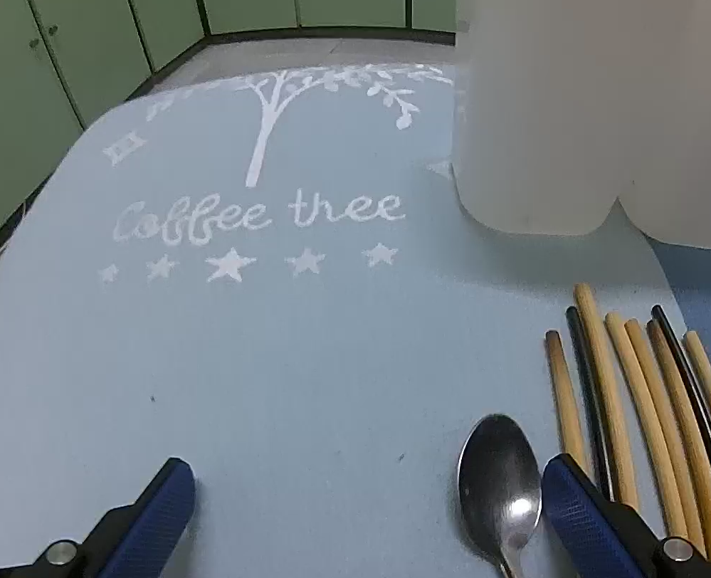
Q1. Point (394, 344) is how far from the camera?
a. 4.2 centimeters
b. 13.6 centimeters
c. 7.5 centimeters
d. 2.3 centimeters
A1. b.

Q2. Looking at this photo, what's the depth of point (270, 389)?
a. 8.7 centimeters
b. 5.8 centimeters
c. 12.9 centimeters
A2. c.

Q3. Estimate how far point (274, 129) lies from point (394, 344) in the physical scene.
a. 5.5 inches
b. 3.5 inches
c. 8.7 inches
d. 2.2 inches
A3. a.

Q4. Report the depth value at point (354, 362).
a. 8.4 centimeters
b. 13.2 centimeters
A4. b.

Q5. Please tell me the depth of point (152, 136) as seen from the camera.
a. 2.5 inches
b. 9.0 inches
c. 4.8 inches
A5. b.

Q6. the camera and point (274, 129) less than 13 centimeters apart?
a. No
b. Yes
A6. a.

